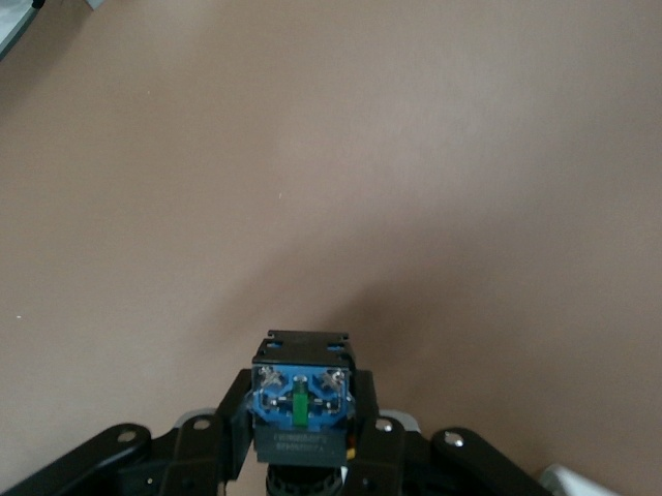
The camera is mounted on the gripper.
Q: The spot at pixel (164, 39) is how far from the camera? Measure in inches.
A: 14.1 inches
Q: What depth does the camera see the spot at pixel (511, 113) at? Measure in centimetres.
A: 31.1 centimetres
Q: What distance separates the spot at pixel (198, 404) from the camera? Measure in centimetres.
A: 40.5 centimetres
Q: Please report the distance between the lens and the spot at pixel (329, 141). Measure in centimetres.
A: 34.2 centimetres
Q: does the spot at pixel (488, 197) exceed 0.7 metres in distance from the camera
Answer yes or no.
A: No
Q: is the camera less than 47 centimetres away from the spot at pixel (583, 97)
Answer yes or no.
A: Yes
